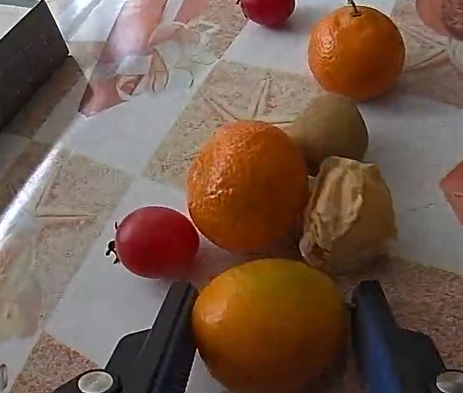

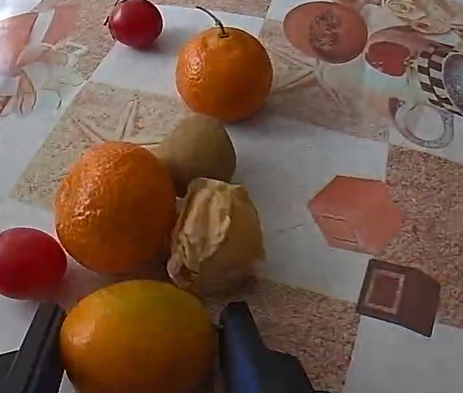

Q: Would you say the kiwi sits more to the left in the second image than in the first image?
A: Yes.
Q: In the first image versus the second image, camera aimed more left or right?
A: Left.
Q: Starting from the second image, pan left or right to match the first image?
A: Left.
